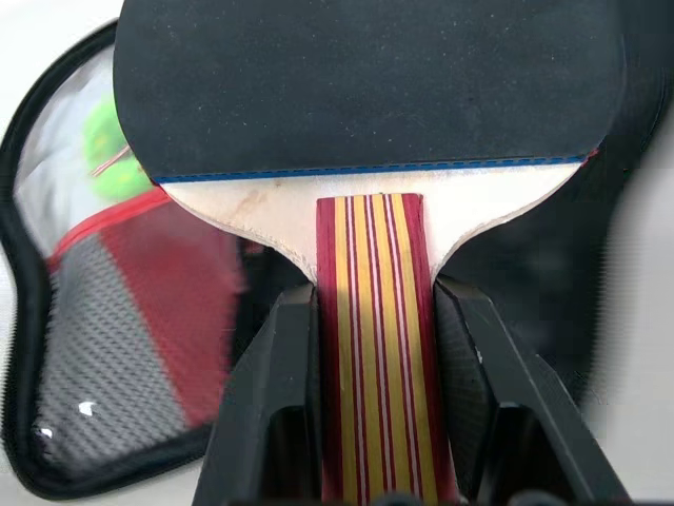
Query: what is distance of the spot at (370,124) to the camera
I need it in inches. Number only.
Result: 4.1
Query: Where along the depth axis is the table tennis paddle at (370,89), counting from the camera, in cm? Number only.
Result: 10.7
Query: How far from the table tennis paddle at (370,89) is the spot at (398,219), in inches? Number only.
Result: 1.5
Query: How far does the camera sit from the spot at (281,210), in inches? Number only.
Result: 4.0
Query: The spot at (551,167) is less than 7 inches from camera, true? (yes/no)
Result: Yes
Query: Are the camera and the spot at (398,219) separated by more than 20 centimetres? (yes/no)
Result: No
